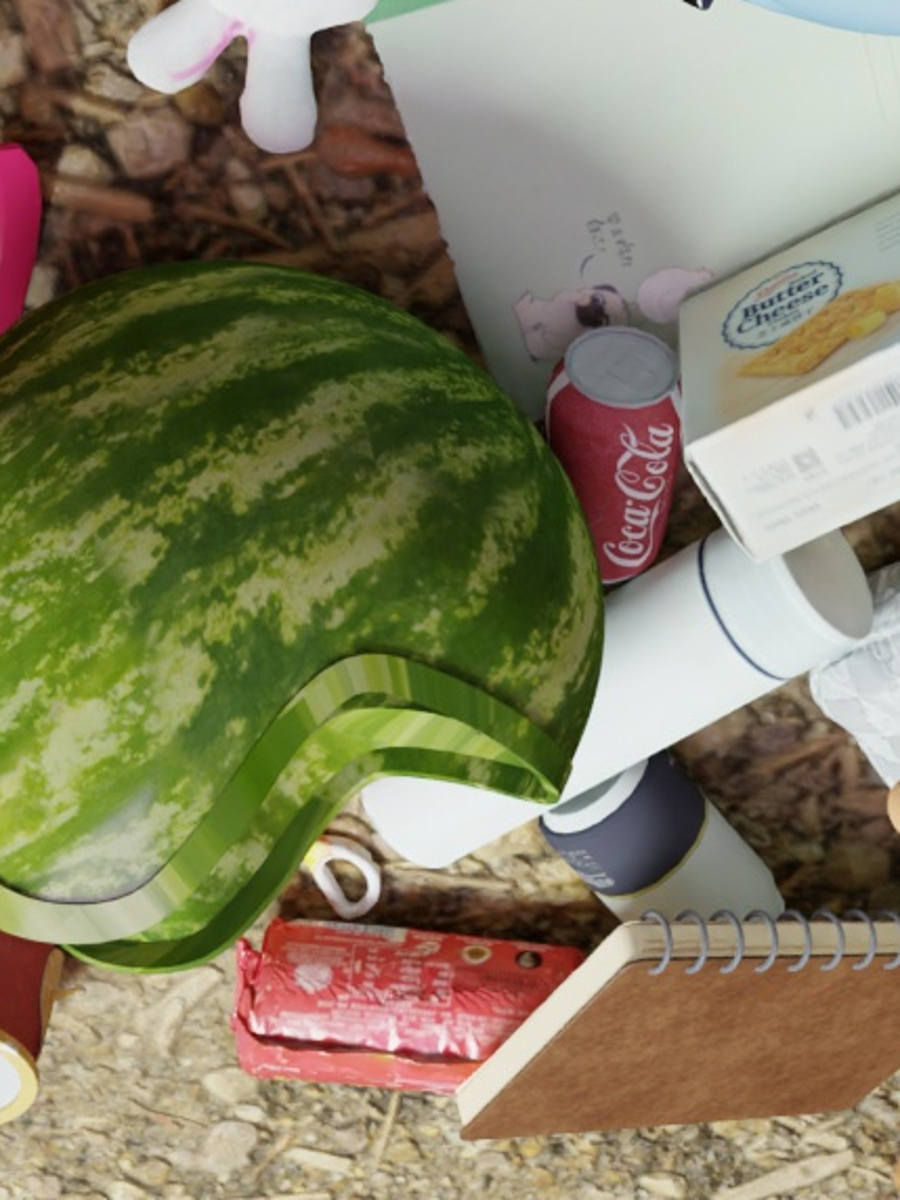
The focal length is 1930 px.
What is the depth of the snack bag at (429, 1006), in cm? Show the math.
Edge pixels: (234, 948), (564, 980)
True span parallel to the image plane ≈ 15.4 cm
Span in the image = √((564 - 234)² + (980 - 948)²) = 332 px
Depth = focal length × true span / span in the image = 1930 × 15.4 / 332 = 89.5 cm
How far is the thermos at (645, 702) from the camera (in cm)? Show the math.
Edge pixels: (364, 815), (855, 553)
True span parallel to the image plane ≈ 22.7 cm
Span in the image = √((855 - 364)² + (815 - 553)²) = 557 px
Depth = focal length × true span / span in the image = 1930 × 22.7 / 557 = 78.7 cm
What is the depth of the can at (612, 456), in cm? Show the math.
Edge pixels: (602, 326), (615, 586)
True span parallel to the image plane ≈ 10.0 cm
Span in the image = √((615 - 602)² + (586 - 326)²) = 260 px
Depth = focal length × true span / span in the image = 1930 × 10.0 / 260 = 74.2 cm
